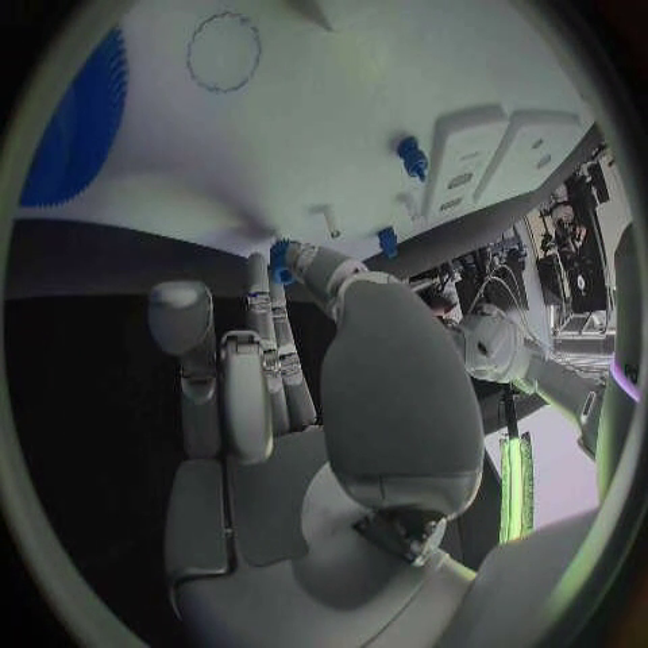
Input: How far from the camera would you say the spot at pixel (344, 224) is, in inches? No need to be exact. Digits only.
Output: 6
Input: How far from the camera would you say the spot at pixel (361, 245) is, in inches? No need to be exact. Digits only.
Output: 8
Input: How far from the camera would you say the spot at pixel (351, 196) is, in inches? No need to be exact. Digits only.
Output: 5
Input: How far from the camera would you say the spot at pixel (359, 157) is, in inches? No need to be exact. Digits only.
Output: 3
